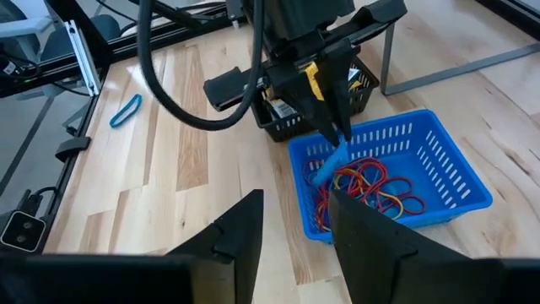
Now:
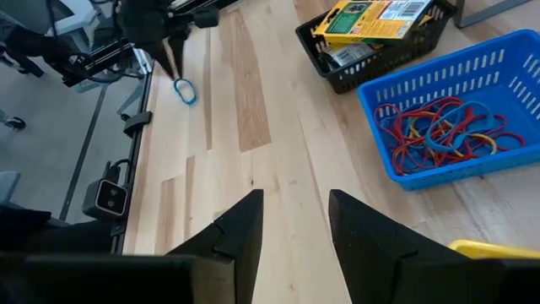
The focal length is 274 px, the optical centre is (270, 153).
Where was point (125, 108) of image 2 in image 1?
[71, 122]
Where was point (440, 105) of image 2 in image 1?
[361, 164]
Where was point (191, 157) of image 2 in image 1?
[125, 191]
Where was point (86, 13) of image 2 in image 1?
[40, 19]
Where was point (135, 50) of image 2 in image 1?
[82, 69]
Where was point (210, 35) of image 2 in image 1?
[165, 65]
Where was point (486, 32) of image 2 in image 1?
[405, 102]
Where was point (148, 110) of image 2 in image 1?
[87, 135]
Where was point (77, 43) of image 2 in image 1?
[24, 49]
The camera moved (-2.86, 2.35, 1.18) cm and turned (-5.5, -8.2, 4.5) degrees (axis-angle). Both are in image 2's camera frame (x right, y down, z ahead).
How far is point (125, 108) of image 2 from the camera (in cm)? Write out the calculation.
Same point in image 1: (71, 122)
Lens distortion: small
Corrected for the turn = (71, 122) rotated by (5.5, 8.2, -4.5) degrees = (121, 112)
Shift in x = 121 - 125 = -4 px, too small to triangulate
Depth by eye: about 203.3 cm
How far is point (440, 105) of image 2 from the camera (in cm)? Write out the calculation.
Same point in image 1: (361, 164)
Lens distortion: small
Corrected for the turn = (361, 164) rotated by (5.5, 8.2, -4.5) degrees = (407, 128)
Shift in x = 407 - 440 = -33 px
Pixels from centre = 407 - 270 = 137 px
Depth = (focal length * move right - pixels from centre * move ahead) / shift = (274 * (-2.86) - 137 * 1.18) / (-33) = (-783.64 - 161.66) / (-33) = -945.3 / (-33) = 28.6 cm
